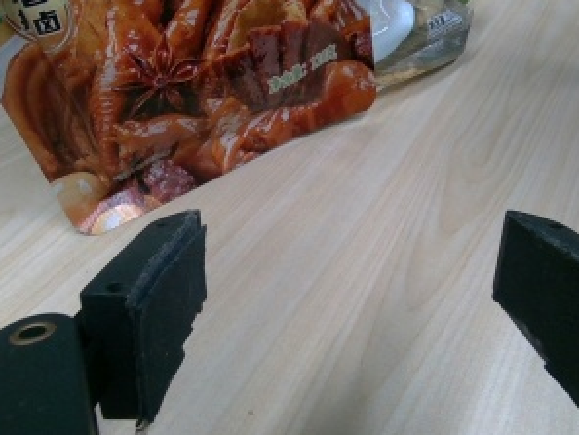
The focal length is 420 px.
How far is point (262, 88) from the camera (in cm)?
20.5
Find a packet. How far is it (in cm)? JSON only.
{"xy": [160, 77], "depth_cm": 17.3}
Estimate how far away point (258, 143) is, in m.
0.215
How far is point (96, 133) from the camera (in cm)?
16.9
